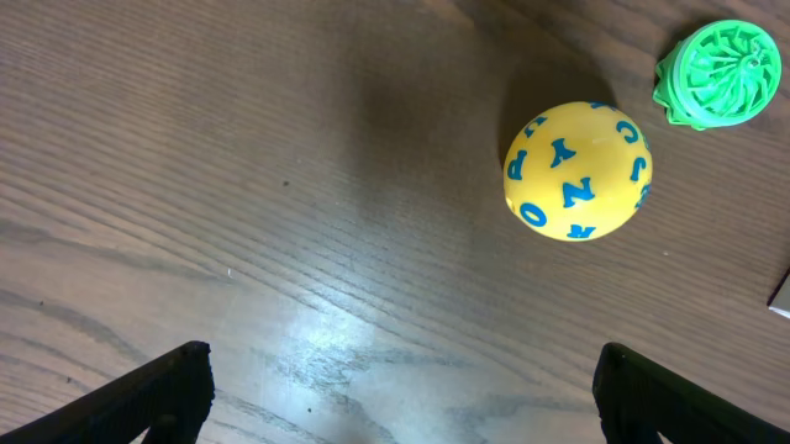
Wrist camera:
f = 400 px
A box must be placed so both the round green spoked toy and the yellow ball are to its right in the image. Which one should it sit just beside, the yellow ball or the round green spoked toy?
The yellow ball.
To move the view from the round green spoked toy over to the yellow ball, should the camera pan left or right?
Left.
If the gripper ignored the item closer to the image's top edge, which of the round green spoked toy or the yellow ball would it pick?
The yellow ball.
When handing tools across in bottom-to-top image order, which of the round green spoked toy or the yellow ball passes over last?
The round green spoked toy.
